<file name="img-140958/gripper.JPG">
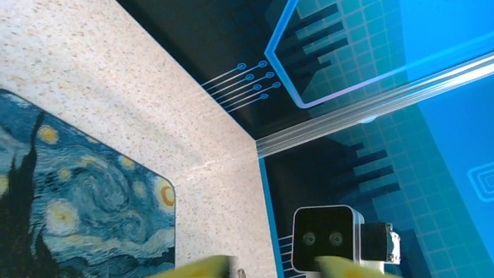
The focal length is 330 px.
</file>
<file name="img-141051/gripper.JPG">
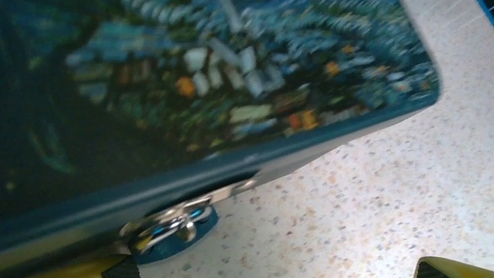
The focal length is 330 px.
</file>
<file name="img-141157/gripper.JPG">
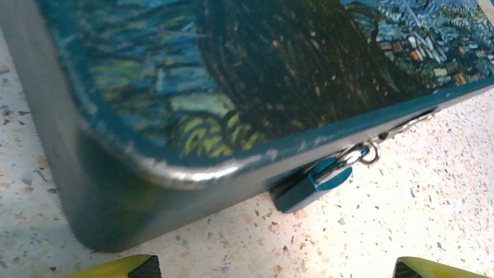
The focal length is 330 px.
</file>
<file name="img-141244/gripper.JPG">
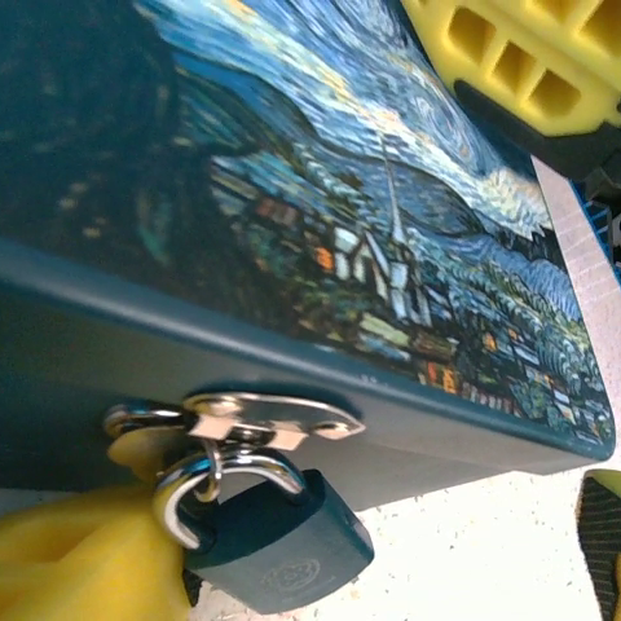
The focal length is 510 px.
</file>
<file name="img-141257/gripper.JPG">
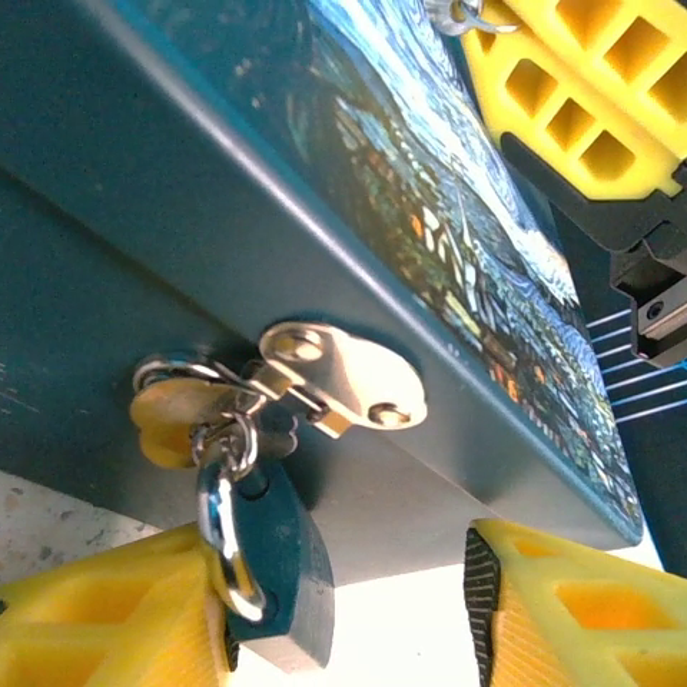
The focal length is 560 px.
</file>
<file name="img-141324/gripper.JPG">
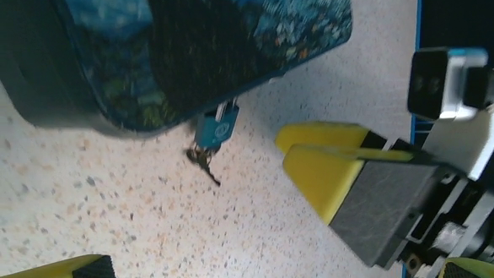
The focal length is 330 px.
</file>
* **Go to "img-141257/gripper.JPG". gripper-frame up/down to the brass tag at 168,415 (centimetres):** up: 3.4
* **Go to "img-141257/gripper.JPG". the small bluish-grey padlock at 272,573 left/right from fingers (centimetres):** left: 1.1
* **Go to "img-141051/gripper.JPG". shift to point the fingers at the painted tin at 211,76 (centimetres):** left: 1.1, up: 5.9
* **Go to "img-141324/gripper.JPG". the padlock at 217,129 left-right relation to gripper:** left
